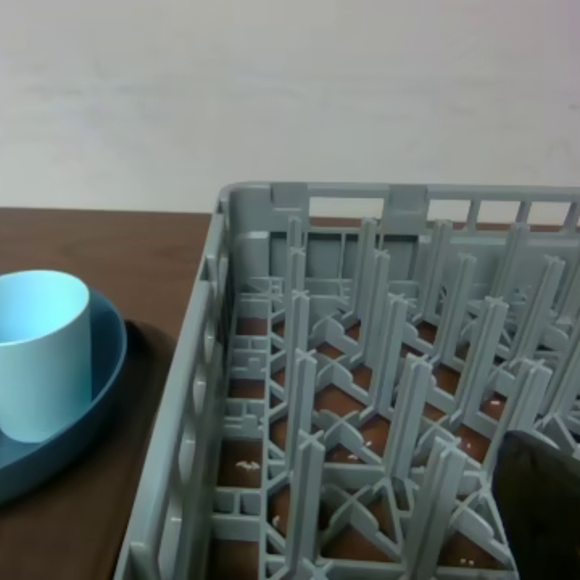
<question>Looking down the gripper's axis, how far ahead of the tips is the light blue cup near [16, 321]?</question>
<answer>Approximately 20.6 centimetres</answer>
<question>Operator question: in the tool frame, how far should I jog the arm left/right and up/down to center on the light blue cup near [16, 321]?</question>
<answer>Left by 13.0 centimetres, down by 7.9 centimetres</answer>
